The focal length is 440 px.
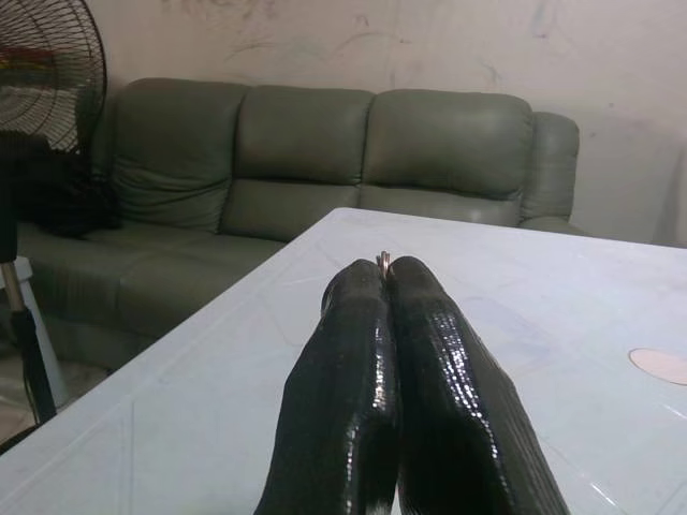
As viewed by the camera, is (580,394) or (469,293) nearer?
(580,394)

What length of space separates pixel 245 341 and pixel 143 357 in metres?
0.07

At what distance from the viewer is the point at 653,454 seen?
0.25 m

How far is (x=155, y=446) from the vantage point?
0.23 metres

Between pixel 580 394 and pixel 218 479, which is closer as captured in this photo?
pixel 218 479

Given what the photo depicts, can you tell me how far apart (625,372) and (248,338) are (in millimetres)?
285

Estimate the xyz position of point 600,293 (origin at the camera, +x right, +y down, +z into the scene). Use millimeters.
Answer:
(275, 46, 467)

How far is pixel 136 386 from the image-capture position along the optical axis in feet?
0.90

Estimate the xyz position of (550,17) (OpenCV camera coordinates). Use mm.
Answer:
(650, -731, 1375)

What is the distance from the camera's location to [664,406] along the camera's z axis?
0.951 ft

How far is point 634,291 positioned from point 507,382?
511 millimetres

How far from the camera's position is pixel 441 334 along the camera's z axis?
65 mm

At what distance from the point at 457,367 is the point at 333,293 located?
0.03 m

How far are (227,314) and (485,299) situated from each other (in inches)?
9.72

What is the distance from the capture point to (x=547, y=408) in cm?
28.0

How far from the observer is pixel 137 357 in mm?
307

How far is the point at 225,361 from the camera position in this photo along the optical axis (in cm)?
30.8

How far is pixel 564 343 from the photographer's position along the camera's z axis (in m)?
0.36

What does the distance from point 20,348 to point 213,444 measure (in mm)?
883

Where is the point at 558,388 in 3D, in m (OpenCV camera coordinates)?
(0.149, 0.096, 0.302)

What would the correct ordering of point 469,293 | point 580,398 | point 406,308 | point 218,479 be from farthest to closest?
point 469,293
point 580,398
point 218,479
point 406,308

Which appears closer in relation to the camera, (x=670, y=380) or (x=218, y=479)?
(x=218, y=479)

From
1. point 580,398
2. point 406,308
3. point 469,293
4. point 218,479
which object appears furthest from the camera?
point 469,293
